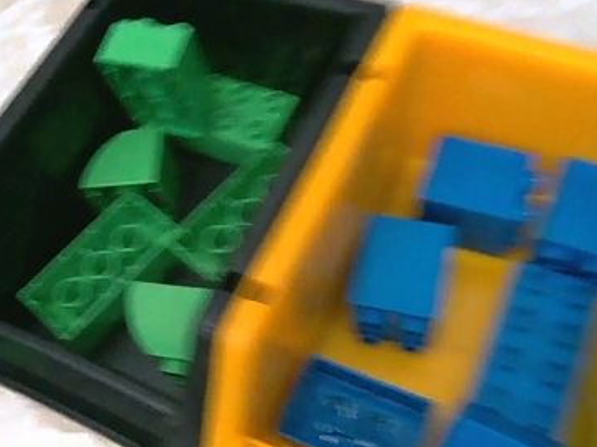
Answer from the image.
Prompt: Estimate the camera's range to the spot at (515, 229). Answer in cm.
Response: 24.9 centimetres

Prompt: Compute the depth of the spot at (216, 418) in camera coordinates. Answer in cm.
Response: 19.6 centimetres

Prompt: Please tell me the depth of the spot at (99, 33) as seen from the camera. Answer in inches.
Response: 10.5 inches

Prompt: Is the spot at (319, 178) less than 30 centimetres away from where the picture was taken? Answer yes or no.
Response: Yes

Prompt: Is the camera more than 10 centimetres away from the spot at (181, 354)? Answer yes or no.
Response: Yes

